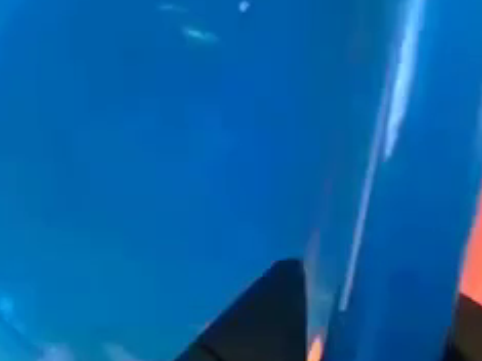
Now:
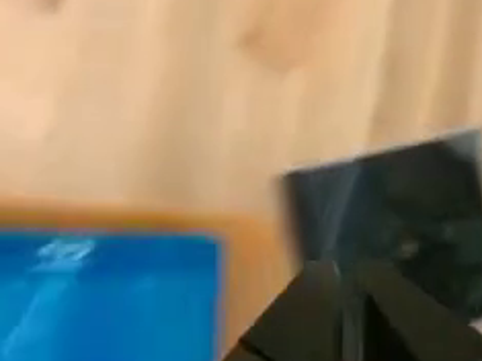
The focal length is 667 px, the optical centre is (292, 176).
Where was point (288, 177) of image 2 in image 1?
out of view
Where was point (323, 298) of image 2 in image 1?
on the gripper
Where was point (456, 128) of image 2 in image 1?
out of view
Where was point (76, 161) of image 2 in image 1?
out of view
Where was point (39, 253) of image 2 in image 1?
out of view
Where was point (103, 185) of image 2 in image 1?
out of view
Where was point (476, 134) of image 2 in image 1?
out of view
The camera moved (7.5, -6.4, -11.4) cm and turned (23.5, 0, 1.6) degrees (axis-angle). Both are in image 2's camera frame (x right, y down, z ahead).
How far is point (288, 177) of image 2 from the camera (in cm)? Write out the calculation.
In image 1: out of view, so can't triangulate
Estimated depth ≈ 35.8 cm
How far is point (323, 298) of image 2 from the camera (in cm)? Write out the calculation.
In image 1: it moves with the camera, so can't triangulate
Estimated depth ≈ 9.0 cm
